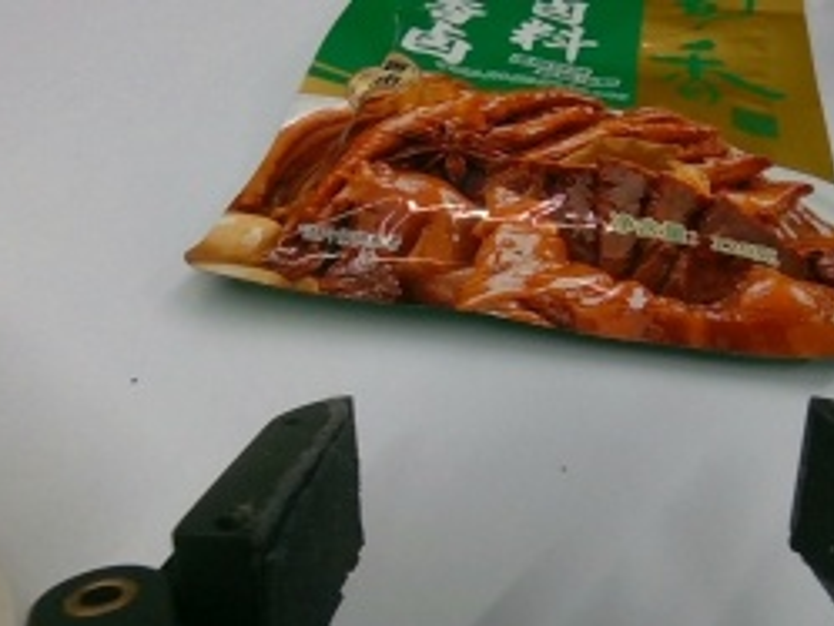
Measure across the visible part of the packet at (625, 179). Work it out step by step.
Physical size ~ 16.6 cm
Edge pixels: (249, 179), (832, 179)
Apparent size = 832 - 249 = 583 px
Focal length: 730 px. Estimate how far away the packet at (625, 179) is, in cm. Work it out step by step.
Distance from the camera = focal length * physical size / apparent size = 730 * 16.6 / 583 = 20.8 cm
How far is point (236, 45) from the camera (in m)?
0.270
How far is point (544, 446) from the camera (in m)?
0.159
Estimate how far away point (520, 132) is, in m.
0.208
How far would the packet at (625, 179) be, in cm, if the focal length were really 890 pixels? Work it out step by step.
Distance from the camera = focal length * physical size / apparent size = 890 * 16.6 / 583 = 25.3 cm
